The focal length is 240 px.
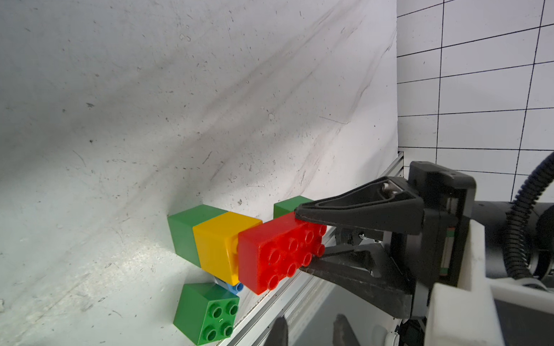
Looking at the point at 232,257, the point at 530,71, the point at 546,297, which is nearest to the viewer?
the point at 546,297

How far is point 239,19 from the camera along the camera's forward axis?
23.9cm

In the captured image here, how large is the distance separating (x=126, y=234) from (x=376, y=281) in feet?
0.580

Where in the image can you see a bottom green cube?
(184,230)

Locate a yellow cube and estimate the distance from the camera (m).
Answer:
(219, 247), 0.155 m

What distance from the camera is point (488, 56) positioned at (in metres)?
0.475

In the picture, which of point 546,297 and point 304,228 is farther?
point 304,228

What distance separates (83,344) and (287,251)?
5.75 inches

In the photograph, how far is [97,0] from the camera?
0.164 meters

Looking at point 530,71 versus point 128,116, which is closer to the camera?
point 128,116

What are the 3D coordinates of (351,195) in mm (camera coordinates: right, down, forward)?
(59, 17, 182)

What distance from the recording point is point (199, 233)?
0.556ft

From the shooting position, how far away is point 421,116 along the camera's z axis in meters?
0.595

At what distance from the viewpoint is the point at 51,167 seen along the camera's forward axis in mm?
152

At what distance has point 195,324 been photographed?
18.8 centimetres

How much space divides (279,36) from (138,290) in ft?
0.871

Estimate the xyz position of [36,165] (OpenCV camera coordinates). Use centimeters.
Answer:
(-13.1, -0.3, 14.8)

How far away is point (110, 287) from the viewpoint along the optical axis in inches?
6.85

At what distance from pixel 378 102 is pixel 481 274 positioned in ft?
1.593
